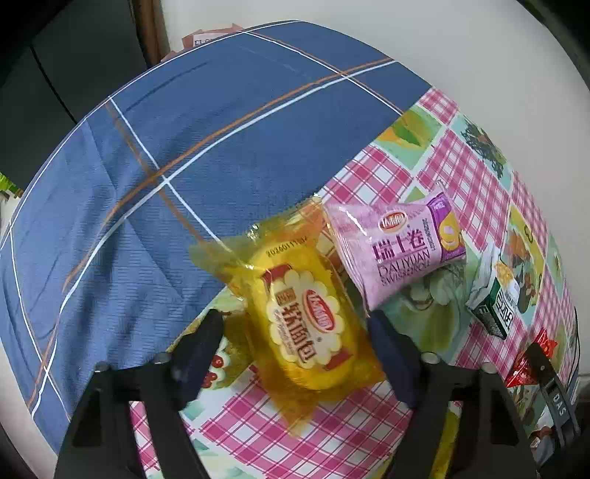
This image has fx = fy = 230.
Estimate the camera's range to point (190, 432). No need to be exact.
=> Point (190, 432) sits 0.10 m from the camera.
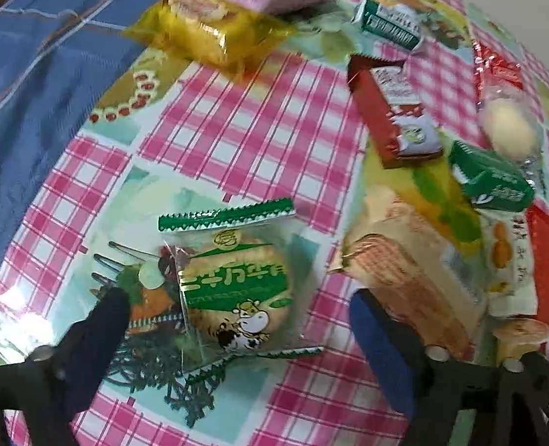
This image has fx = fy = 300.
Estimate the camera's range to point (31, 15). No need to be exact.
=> Point (31, 15) sits 0.19 m from the camera.
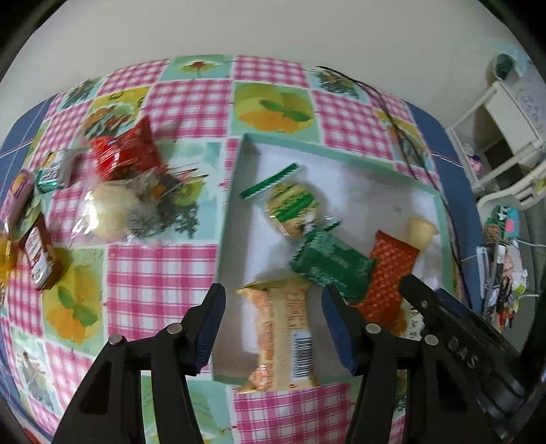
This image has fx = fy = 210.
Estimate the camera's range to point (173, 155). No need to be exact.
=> Point (173, 155) sits 0.21 m from the camera.
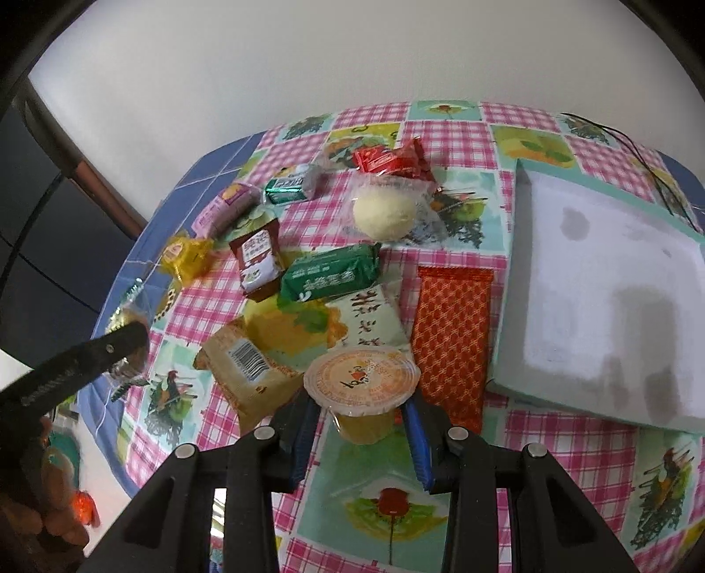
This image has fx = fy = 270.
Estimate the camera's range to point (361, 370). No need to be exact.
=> Point (361, 370) sits 0.11 m from the camera.
